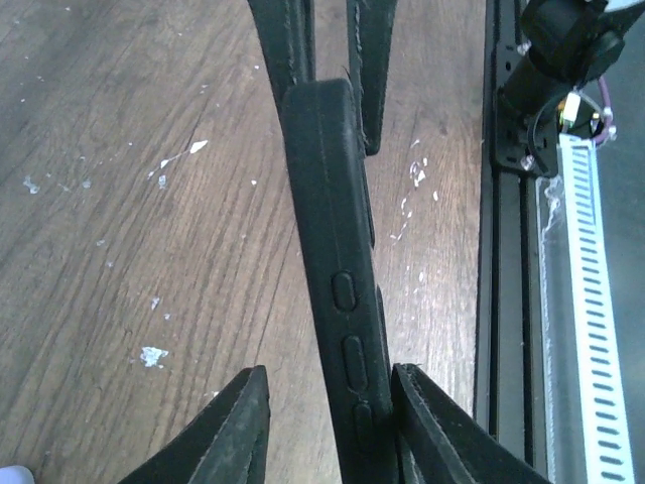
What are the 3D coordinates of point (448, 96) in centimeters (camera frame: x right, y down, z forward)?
(14.4, -17.6, 46.3)

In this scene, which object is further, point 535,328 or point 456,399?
point 535,328

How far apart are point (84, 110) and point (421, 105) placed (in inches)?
14.14

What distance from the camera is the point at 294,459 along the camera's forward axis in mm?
285

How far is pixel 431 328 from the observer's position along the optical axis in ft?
1.113

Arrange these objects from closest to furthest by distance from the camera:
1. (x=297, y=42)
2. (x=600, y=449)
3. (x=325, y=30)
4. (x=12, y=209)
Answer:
(x=297, y=42) → (x=600, y=449) → (x=12, y=209) → (x=325, y=30)

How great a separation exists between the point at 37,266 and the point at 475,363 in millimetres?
374

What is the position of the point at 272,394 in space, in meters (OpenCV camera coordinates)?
(-0.011, 0.029, 0.077)

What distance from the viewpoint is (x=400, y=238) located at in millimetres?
373

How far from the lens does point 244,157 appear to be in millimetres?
392

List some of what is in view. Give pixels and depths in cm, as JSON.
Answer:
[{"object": "white slotted strip", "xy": [590, 304], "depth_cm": 36.4}]

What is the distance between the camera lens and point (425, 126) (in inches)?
17.24

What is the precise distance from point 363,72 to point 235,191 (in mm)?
302

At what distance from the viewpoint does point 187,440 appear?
2.39 inches

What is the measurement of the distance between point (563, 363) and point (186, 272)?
33.3 centimetres

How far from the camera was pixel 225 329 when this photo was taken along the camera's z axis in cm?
31.8

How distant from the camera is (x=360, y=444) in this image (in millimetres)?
74

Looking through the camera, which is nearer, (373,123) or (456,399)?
(373,123)
